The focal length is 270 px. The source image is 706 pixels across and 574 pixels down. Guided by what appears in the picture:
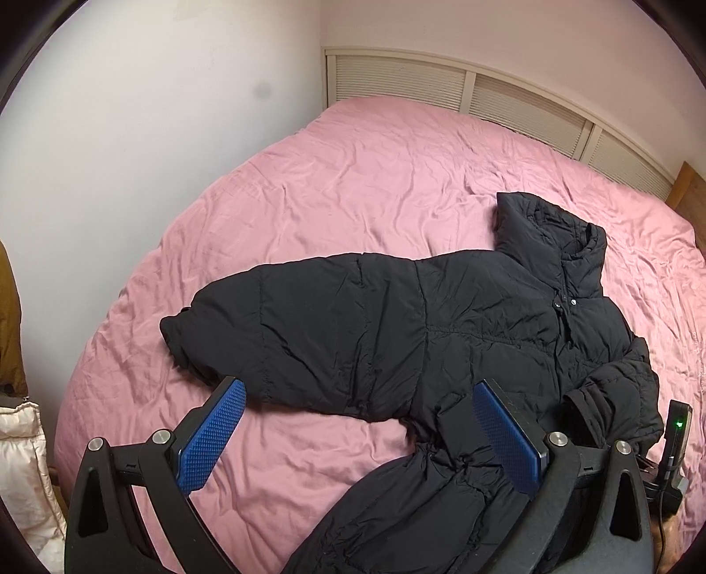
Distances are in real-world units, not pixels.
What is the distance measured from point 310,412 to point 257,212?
37.7cm

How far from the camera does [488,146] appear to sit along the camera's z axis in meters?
0.776

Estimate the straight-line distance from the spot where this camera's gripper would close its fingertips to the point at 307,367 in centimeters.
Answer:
18.4

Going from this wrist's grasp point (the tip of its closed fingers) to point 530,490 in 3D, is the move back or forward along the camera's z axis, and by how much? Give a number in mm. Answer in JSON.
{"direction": "back", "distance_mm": 80}

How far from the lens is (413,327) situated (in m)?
0.343

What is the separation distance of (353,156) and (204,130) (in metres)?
0.516

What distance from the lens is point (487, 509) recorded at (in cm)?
19.8

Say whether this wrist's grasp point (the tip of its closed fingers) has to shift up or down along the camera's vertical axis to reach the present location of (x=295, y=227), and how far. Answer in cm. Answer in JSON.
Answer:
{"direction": "up", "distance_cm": 16.4}

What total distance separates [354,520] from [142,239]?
2.729 ft

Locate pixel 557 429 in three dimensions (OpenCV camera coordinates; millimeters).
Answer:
(262, 168, 252)

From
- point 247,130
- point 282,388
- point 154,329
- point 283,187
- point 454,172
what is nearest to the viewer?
point 282,388

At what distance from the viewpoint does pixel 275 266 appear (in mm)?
356

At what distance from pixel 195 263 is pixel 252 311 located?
0.189m

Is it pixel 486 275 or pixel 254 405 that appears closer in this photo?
pixel 254 405

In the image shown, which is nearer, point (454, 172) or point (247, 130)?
point (454, 172)

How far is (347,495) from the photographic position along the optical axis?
0.758ft

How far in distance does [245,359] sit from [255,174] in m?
0.478

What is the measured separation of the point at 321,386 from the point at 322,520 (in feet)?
0.516

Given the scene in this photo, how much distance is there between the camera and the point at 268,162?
61.2 centimetres

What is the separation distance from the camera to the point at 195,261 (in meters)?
0.409

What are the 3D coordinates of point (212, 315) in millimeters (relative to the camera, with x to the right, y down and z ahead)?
(-182, 19, 309)

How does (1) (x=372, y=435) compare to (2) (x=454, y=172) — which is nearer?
(1) (x=372, y=435)

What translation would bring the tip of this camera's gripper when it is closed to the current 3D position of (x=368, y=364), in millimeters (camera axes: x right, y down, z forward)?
(15, 43, 194)

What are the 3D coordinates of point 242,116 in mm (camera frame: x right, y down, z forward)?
(-427, -687, 785)

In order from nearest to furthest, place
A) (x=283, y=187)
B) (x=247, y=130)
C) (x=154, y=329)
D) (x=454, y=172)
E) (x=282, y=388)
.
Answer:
(x=282, y=388), (x=154, y=329), (x=283, y=187), (x=454, y=172), (x=247, y=130)

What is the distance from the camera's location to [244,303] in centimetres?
32.2

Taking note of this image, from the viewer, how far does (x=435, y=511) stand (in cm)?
20.4
